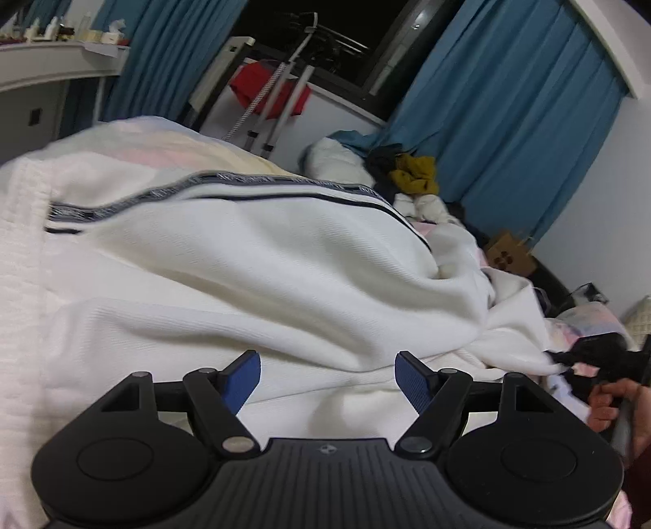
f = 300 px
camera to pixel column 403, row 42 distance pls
It's 51.3 in away.
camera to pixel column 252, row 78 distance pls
It's 44.9 in away.
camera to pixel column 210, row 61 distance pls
It's 47.2 in away.
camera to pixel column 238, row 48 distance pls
It's 34.5 in away.
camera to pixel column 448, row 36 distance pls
It's 41.0 in away.
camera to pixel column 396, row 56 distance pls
It's 53.5 in away.
